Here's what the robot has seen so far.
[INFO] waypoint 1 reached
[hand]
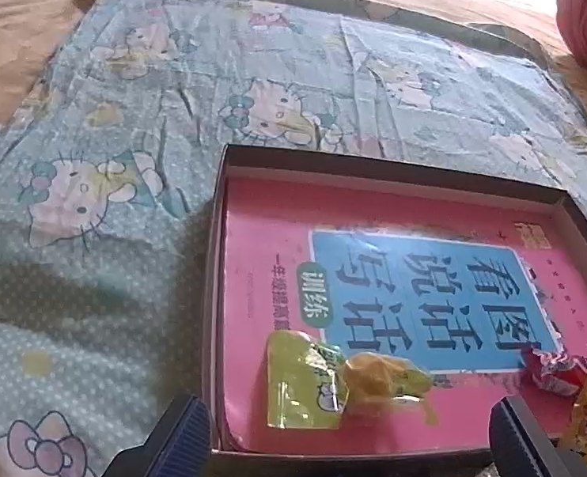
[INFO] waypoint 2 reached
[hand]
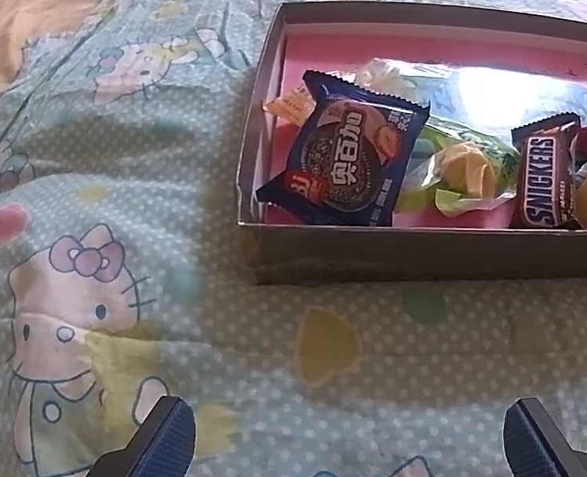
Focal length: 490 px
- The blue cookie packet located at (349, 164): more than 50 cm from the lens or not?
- No.
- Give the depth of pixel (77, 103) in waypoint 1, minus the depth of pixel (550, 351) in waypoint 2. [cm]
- 20.9 cm.
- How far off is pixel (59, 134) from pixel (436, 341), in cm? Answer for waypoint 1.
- 32.4 cm.
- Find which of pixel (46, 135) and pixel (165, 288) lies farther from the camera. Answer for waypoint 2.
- Pixel (46, 135).
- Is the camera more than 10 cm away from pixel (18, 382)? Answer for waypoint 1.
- Yes.
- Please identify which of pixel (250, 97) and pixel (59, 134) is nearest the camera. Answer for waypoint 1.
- Pixel (59, 134).
